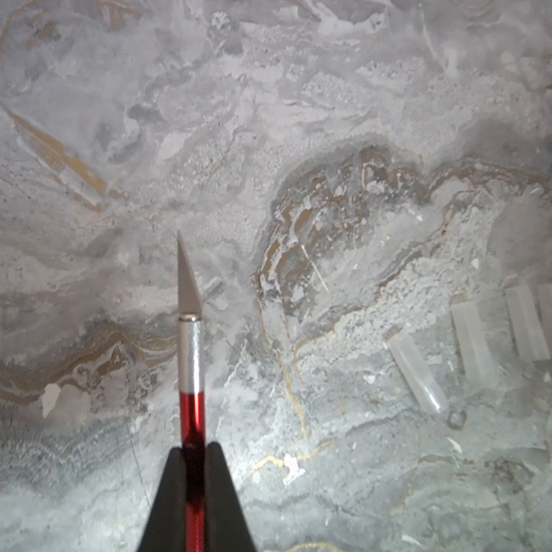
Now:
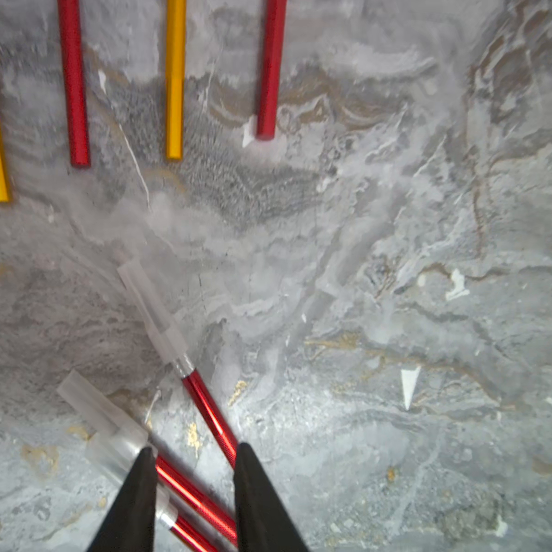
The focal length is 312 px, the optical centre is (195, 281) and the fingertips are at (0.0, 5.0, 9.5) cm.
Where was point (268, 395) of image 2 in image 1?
out of view
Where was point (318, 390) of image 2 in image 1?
out of view
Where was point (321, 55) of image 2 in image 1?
[107, 308]
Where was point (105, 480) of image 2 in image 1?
out of view
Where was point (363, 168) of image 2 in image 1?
[173, 395]
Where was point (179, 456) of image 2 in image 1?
out of view
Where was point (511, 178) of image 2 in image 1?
[316, 356]
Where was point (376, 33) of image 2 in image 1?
[158, 272]
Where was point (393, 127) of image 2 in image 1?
[194, 349]
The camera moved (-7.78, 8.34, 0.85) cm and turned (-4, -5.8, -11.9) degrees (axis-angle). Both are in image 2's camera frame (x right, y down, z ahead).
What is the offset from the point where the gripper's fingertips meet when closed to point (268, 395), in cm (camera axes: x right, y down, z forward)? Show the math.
In image 1: out of view, so can't triangulate
Depth ≈ 13.9 cm
Right of the camera ≈ 3.2 cm
Down from the camera ≈ 4.8 cm
From the fingertips = (right, down, depth) − fingertips = (3.2, 4.8, 13.9) − (0.0, 5.0, 9.5) = (3.2, -0.2, 4.4) cm
Between the fingers? no
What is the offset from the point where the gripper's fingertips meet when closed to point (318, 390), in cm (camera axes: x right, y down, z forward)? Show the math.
In image 1: out of view, so can't triangulate
Depth ≈ 14.2 cm
Right of the camera ≈ 5.6 cm
Down from the camera ≈ 4.6 cm
From the fingertips = (right, down, depth) − fingertips = (5.6, 4.6, 14.2) − (0.0, 5.0, 9.5) = (5.6, -0.4, 4.7) cm
Between the fingers? no
